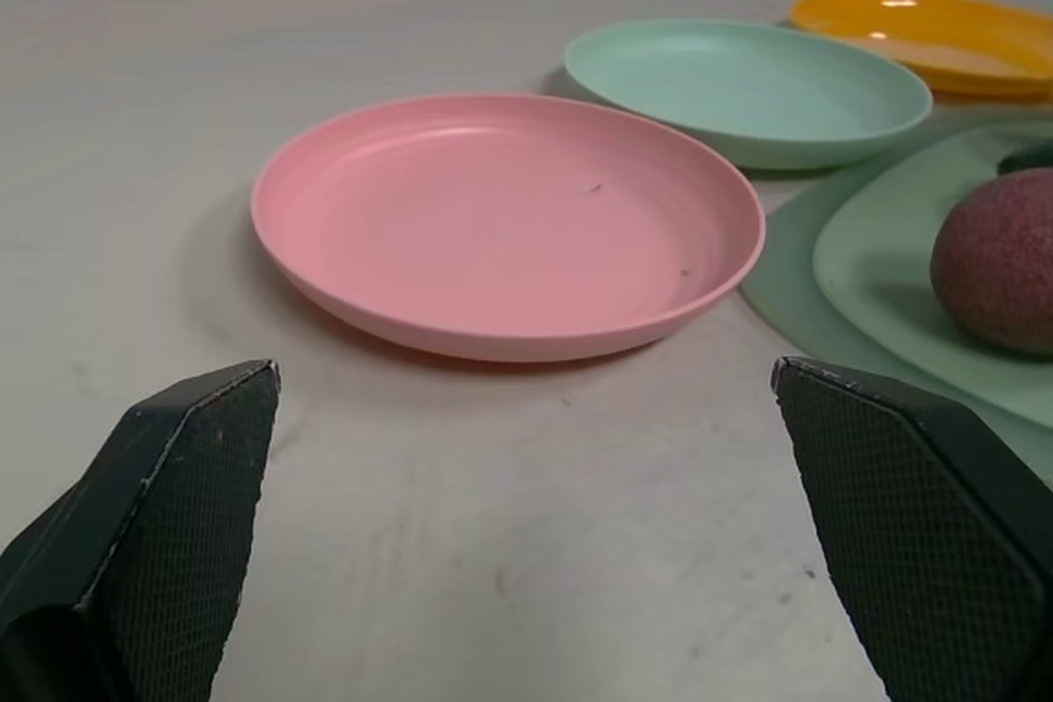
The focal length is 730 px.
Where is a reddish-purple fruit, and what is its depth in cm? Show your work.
Pixel: (992, 248)
Edges: (992, 181), (992, 340)
Span in pixels = 340 - 181 = 159 px
True span ~ 4.9 cm
Depth = focal length * true span / span in pixels = 730 * 4.9 / 159 = 22.5 cm
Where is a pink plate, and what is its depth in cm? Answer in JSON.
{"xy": [484, 226], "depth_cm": 29.0}
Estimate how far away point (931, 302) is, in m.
0.250
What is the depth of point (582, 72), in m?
0.411
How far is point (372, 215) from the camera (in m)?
0.294
